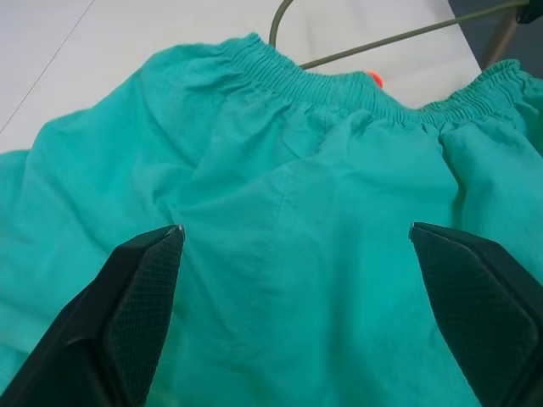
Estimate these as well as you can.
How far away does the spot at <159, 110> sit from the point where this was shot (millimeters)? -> 198 mm
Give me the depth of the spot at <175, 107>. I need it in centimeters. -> 19.8 cm
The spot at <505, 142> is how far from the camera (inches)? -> 7.0 in
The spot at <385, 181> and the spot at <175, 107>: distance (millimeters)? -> 127 mm
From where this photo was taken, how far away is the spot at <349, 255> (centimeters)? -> 14.7 cm
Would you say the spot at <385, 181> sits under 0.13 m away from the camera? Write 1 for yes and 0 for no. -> 0
